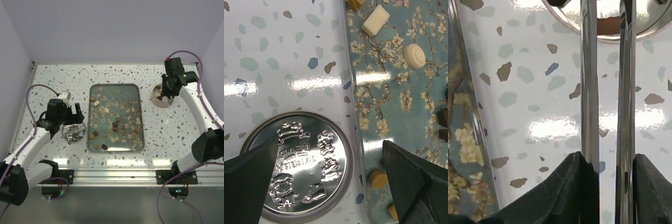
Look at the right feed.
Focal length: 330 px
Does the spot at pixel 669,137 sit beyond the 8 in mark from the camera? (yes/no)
Yes
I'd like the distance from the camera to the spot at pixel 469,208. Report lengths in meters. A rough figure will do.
0.37 m, roughly.
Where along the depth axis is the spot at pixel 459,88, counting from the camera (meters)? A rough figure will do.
I'd say 0.34 m.
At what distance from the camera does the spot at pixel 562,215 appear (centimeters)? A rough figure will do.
Around 8 cm.
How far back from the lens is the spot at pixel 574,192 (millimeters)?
Estimated at 106 mm.
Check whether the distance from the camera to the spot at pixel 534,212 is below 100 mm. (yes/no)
Yes
